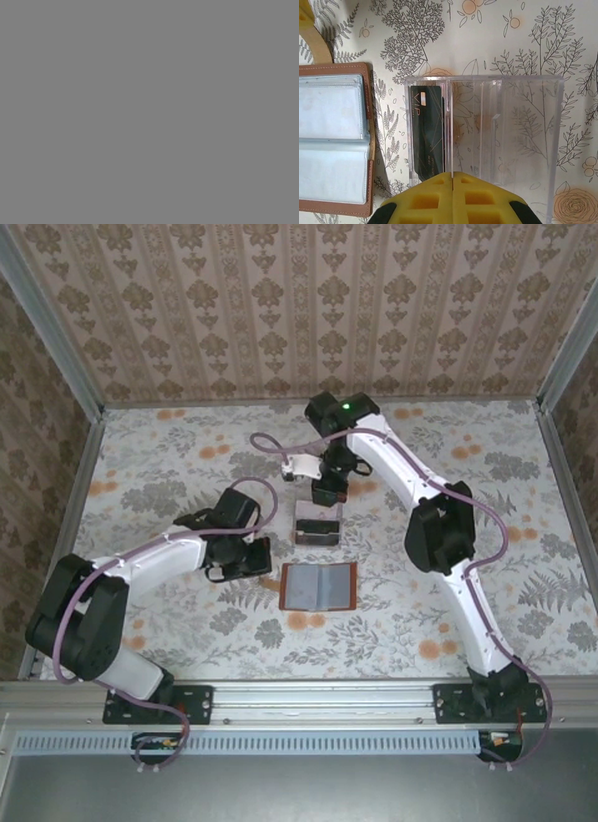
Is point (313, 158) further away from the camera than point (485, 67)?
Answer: Yes.
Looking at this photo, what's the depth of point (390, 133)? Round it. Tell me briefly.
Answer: It's roughly 19 cm from the lens.
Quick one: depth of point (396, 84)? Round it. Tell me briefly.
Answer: 18 cm or so.
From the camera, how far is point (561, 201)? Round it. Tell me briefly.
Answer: Maybe 17 cm.
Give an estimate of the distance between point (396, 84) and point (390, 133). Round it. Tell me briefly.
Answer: The distance is about 5 cm.
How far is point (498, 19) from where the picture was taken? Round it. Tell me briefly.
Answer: About 16 cm from the camera.
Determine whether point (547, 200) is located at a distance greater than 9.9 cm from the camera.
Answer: Yes.
